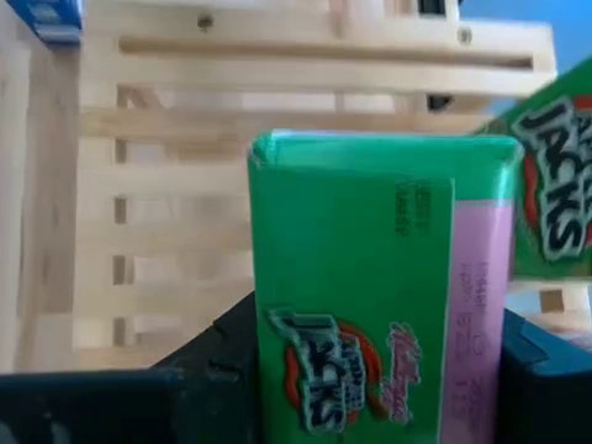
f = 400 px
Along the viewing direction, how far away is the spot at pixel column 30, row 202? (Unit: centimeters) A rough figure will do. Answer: 34 centimeters
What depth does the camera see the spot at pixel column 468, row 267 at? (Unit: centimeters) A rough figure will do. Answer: 6 centimeters
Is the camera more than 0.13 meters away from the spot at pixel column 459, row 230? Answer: No
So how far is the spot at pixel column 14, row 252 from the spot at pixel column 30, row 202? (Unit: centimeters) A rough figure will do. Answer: 4 centimeters
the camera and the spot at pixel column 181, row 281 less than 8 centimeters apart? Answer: No
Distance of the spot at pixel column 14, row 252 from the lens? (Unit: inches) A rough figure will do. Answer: 13 inches
